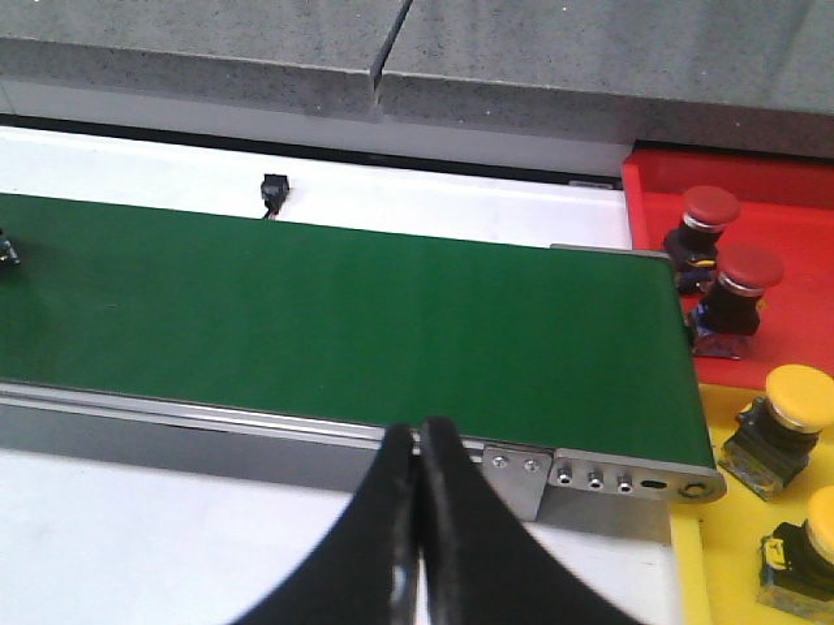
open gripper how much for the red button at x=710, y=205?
about 3.5 cm
